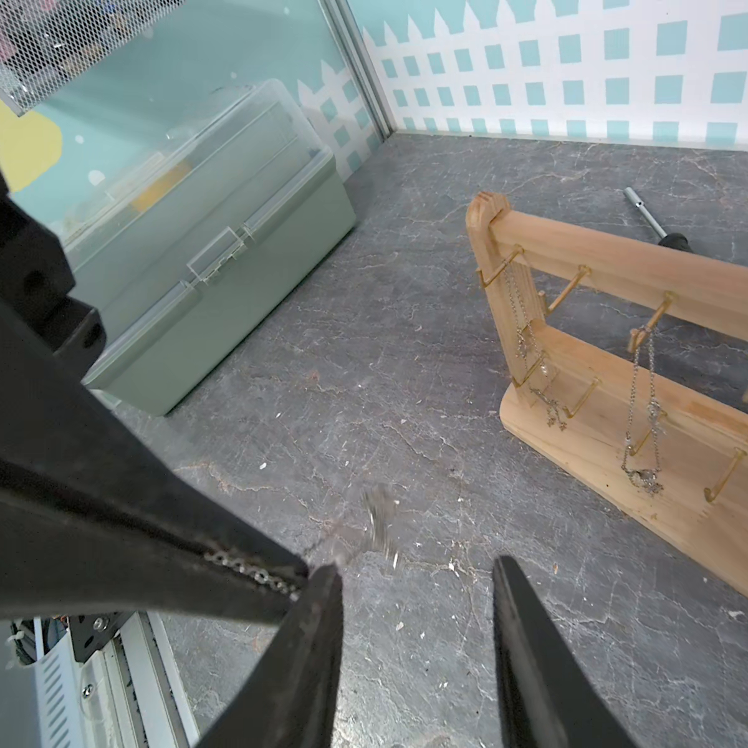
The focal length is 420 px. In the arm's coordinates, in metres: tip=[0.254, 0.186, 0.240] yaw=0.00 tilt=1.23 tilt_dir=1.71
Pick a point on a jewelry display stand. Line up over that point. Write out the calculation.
Jewelry display stand: pixel (666, 275)
Spot straight below the gripper: (554, 708)
Error right in the image ≈ 0.099 m
Error up in the image ≈ 0.123 m
Image right, in the arm's axes = (cos(yaw), sin(yaw)) = (cos(0.00), sin(0.00)) = (1.000, 0.000)
Image up, in the arm's axes = (-sin(yaw), cos(yaw)) = (0.000, 1.000)
Move = error right · image right + error up · image up = 0.099 · (1.000, 0.000) + 0.123 · (0.000, 1.000) = (0.099, 0.123) m
Target = tip + move = (0.254, 0.186) + (0.099, 0.123) = (0.353, 0.309) m
Length of the move = √(0.099² + 0.123²) = 0.158 m
Lined up before the move (within 0.02 m)? 0.158 ≥ 0.02, so no
